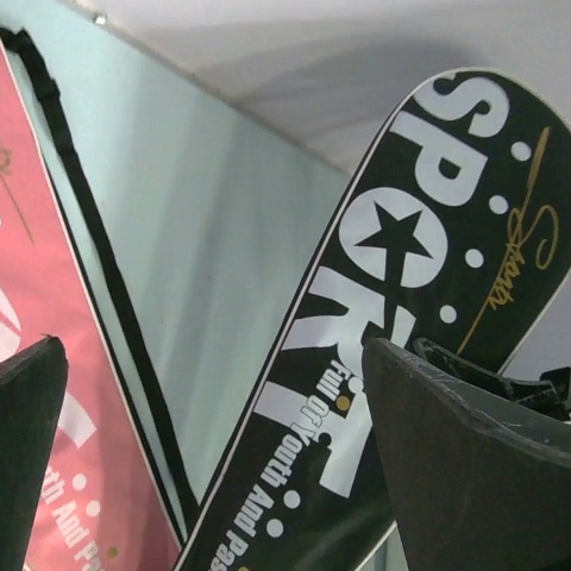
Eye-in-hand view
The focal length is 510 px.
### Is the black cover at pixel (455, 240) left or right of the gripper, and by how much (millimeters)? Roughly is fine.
For the black cover at pixel (455, 240): 198 mm to the right.

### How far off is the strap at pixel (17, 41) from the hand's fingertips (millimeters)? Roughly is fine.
The strap at pixel (17, 41) is 448 mm away.

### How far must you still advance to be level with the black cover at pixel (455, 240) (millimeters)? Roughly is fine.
Still 214 mm.

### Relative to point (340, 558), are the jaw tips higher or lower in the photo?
The jaw tips are higher in the photo.

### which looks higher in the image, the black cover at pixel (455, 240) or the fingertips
In the image, the black cover at pixel (455, 240) appears higher than the fingertips.

